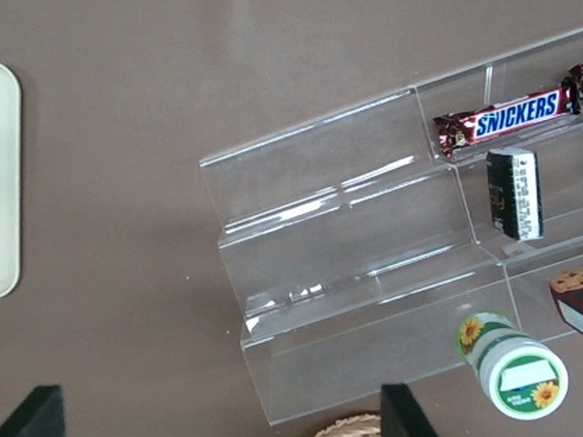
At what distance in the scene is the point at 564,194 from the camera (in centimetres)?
59.2

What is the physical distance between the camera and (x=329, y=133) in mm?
575

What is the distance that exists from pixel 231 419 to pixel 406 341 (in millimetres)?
241

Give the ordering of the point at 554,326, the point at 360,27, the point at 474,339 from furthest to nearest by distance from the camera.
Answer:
the point at 360,27, the point at 554,326, the point at 474,339

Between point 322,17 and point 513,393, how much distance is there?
15.25 inches

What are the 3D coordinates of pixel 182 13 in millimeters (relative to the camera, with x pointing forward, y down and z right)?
(556, -210, -111)

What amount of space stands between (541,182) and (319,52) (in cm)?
26.6

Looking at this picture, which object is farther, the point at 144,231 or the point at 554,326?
the point at 144,231

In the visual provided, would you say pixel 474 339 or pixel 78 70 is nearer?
pixel 474 339

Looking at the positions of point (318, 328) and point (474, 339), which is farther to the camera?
point (318, 328)

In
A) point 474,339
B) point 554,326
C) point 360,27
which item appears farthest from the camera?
point 360,27

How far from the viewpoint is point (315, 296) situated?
0.600 m

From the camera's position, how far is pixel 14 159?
58.2 centimetres

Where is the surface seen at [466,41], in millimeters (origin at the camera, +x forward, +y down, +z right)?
(567, -180, 176)

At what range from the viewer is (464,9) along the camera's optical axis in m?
0.561

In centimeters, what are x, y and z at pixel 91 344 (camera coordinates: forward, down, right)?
(62.0, 14.2, -22.5)

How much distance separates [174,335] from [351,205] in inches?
9.61

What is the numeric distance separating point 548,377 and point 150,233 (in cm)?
40.3

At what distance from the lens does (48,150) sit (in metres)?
0.581

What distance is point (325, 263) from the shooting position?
602 millimetres

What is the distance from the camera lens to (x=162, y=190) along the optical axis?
0.589 metres

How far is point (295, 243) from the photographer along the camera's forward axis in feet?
1.954

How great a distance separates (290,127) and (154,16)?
0.591ft
